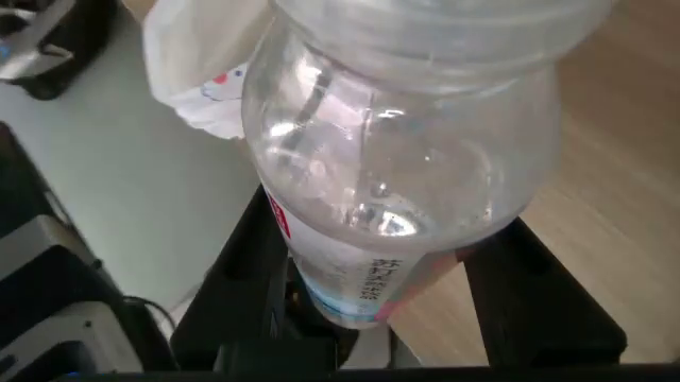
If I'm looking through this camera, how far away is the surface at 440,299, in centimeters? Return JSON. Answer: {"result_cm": 31.4}
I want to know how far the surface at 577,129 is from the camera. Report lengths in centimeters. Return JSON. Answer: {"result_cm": 33.0}
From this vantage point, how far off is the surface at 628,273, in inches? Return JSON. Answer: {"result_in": 11.2}
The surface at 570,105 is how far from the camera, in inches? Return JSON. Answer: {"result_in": 13.3}
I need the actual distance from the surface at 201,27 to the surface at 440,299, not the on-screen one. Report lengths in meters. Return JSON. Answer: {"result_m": 0.384}
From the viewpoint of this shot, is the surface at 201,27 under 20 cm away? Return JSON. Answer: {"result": false}
